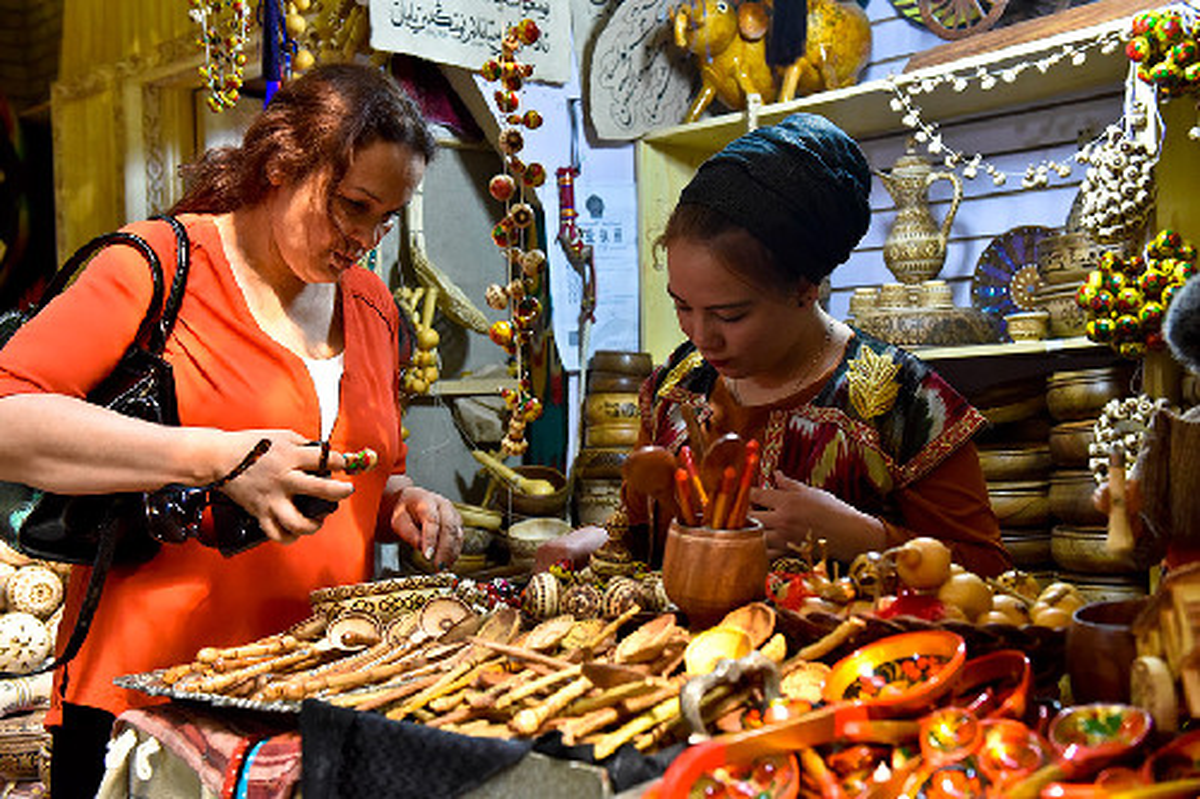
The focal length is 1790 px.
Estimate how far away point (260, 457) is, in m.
1.983
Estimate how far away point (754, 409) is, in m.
2.273
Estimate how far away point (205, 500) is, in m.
2.040
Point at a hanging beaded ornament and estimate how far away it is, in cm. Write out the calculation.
Location: (514, 231)
Edges: (514, 29), (519, 452)
Span in the image = √((519 − 514)² + (452 − 29)²) = 423 px
True span ≈ 85.0 cm
Distance = focal length × true span / span in the image = 1790 × 85.0 / 423 = 359.7 cm
